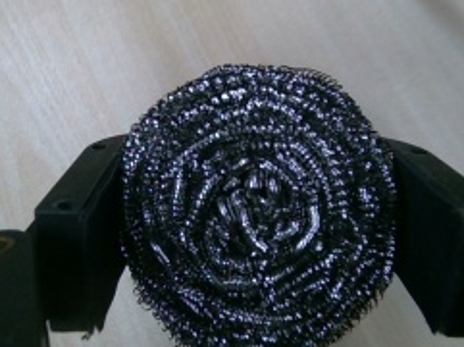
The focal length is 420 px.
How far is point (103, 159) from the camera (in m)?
0.087
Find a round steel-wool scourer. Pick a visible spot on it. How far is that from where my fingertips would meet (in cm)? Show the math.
Where the fingertips would meet: pixel (244, 157), depth ≈ 11.2 cm
Round steel-wool scourer: pixel (260, 191), depth ≈ 7.5 cm
Forward = object depth − fingertip depth = 7.5 − 11.2 = -3.7 cm
Right of the fingertips ≈ 0.0 cm
Down from the fingertips ≈ 0.4 cm
Total distance = √(forward² + right² + down²) = √((-3.7)² + 0.0² + 0.4²) = 3.7 cm
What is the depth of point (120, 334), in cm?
14.7
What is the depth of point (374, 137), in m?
0.080
